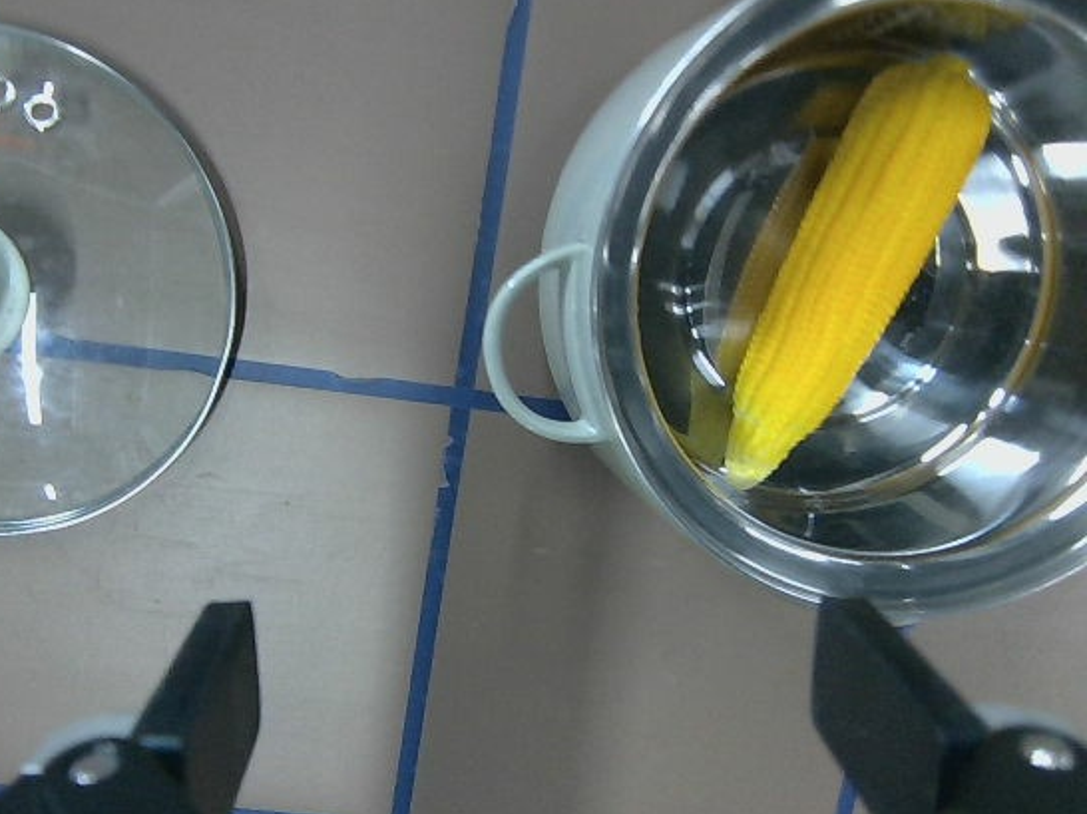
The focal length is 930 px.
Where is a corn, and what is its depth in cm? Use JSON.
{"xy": [849, 265], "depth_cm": 36.5}
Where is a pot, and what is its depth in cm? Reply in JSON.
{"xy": [608, 227], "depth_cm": 30.7}
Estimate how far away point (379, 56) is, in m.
0.425
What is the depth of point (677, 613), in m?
0.478
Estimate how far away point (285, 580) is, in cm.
46.6
